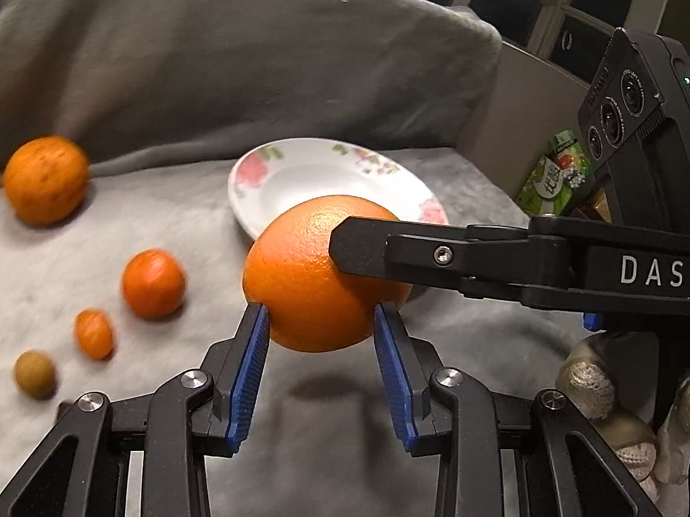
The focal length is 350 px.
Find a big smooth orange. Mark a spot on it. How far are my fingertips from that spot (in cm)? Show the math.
Where the fingertips would meet: at (321, 312), depth: about 13.1 cm
Big smooth orange: at (321, 309), depth: about 12.1 cm
Forward = object depth - fingertip depth = 12.1 - 13.1 = -1.0 cm
Right of the fingertips: about 0.0 cm
Down from the fingertips: about -0.4 cm
Total distance = sqrt(forward^2 + right^2 + down^2) = sqrt((-1.0)^2 + 0.0^2 + (-0.4)^2) = 1.1 cm
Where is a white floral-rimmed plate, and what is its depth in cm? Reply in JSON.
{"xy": [282, 174], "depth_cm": 30.7}
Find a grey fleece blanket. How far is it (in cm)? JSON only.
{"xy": [321, 501], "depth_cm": 12.9}
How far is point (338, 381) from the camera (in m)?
0.186
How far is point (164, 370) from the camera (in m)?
0.166
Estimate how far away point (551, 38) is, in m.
1.467
